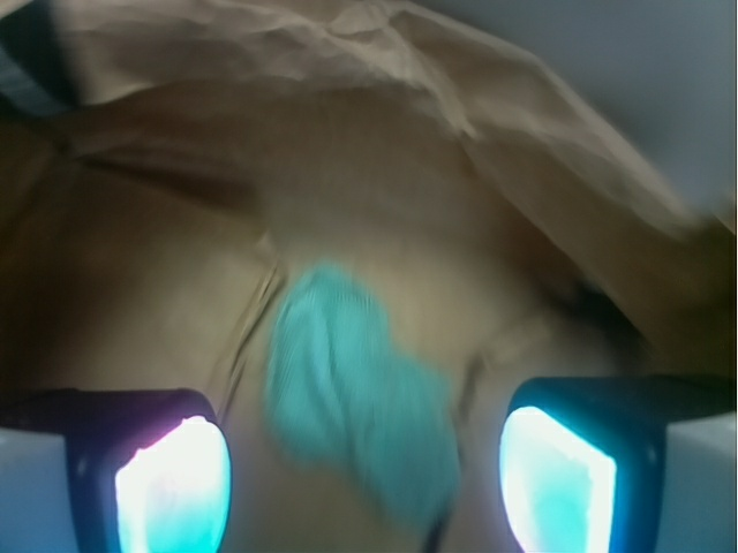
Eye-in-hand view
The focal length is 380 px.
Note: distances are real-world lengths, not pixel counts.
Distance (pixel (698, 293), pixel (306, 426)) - 14 centimetres
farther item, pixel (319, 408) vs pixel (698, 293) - pixel (319, 408)
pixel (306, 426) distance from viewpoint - 15 centimetres
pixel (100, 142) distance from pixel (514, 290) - 18 centimetres
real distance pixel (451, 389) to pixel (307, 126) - 12 centimetres
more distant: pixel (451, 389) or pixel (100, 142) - pixel (451, 389)
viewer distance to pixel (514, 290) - 17 centimetres
